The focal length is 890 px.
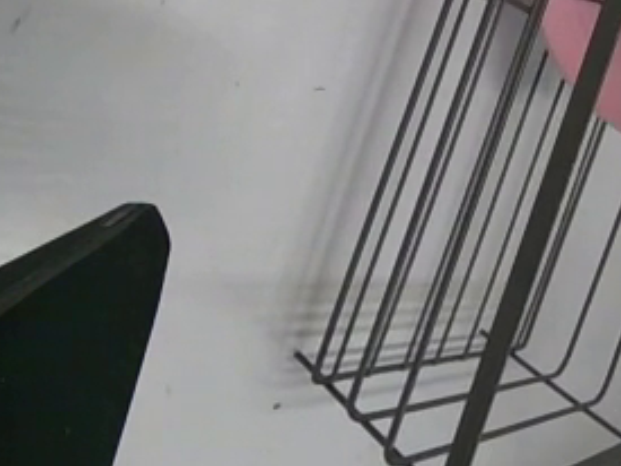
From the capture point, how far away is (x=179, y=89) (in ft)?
1.04

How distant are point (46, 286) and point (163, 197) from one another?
220 mm

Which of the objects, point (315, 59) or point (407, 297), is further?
point (407, 297)

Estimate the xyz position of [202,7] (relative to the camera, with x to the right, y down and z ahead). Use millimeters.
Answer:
(-38, -79, 311)

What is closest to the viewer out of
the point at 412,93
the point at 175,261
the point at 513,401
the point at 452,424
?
the point at 175,261

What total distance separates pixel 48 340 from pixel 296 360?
319mm

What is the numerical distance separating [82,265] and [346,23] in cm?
26.1

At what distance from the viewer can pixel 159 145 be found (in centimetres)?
32.1

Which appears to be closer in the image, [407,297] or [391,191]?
[391,191]

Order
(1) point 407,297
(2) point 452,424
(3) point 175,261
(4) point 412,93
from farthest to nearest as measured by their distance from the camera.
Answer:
(2) point 452,424, (1) point 407,297, (4) point 412,93, (3) point 175,261

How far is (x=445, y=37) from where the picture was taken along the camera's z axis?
41.7 centimetres

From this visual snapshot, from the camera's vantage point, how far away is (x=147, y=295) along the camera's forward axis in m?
0.15

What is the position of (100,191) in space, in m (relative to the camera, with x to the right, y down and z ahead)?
(-0.070, -0.015, 0.311)

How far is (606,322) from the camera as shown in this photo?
0.73 meters

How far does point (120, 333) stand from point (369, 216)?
0.28 meters

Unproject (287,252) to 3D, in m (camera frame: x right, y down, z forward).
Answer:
(-0.009, 0.008, 0.395)

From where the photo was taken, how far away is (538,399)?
679 millimetres

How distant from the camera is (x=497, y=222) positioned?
0.52m

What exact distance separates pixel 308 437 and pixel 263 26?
22.1 cm

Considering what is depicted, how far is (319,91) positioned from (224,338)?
0.11 m

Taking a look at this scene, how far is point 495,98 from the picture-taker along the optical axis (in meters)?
0.47

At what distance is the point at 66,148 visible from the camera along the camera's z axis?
0.29 metres

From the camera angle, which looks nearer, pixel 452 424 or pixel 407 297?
pixel 407 297
